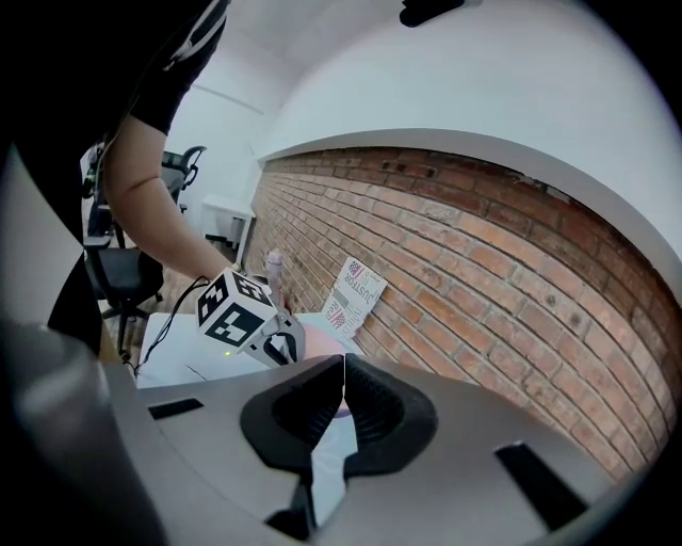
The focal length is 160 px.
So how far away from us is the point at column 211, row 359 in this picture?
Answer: roughly 282 mm
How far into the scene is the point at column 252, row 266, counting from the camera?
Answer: roughly 1710 mm
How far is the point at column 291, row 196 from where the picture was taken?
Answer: roughly 1170 mm
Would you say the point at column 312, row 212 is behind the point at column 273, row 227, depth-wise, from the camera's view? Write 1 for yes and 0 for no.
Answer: 0
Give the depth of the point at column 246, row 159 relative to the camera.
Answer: roughly 2011 mm
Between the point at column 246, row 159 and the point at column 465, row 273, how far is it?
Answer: roughly 3058 mm
